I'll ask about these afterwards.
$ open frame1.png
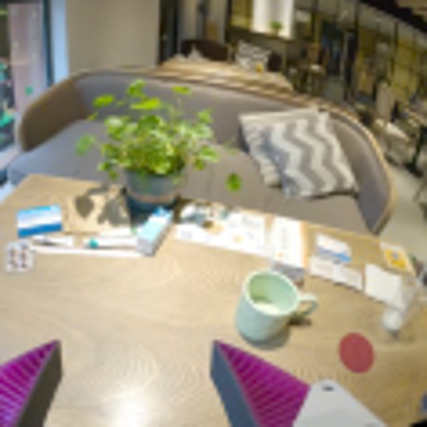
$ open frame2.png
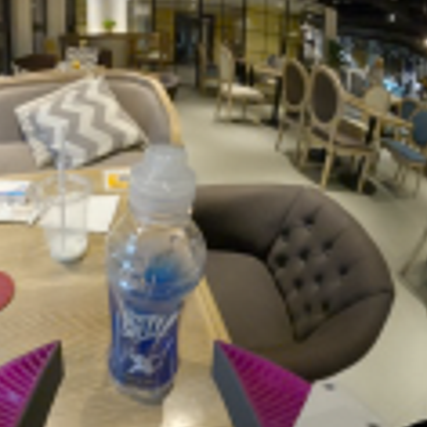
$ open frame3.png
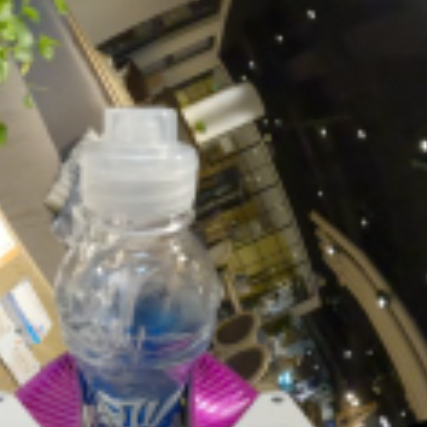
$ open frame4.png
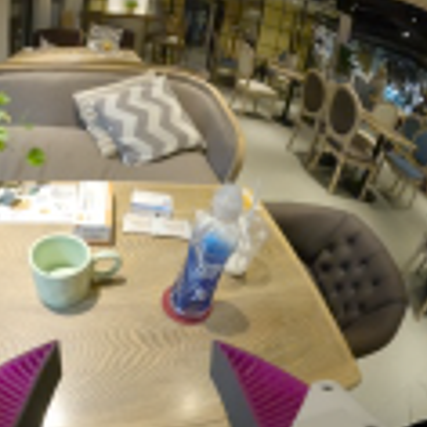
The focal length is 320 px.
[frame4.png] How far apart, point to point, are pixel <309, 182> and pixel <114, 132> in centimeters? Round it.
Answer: ~209 cm
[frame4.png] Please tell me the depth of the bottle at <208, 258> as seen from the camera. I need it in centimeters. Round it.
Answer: I'd estimate 43 cm.
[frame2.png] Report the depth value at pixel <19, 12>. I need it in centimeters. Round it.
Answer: Estimated at 341 cm.
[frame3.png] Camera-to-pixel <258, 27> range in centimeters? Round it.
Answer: Somewhere near 416 cm.
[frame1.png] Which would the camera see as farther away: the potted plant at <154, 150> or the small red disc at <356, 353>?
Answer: the potted plant
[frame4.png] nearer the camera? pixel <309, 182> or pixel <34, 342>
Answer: Looks like pixel <34, 342>.
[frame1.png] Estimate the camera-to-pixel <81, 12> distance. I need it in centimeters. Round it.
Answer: It's roughly 167 cm from the lens.
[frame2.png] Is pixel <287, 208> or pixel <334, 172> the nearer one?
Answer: Pixel <287, 208>, it seems.
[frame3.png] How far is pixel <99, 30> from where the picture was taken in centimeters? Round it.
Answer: Roughly 265 cm from the viewpoint.
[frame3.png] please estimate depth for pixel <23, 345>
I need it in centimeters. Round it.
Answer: Roughly 40 cm.
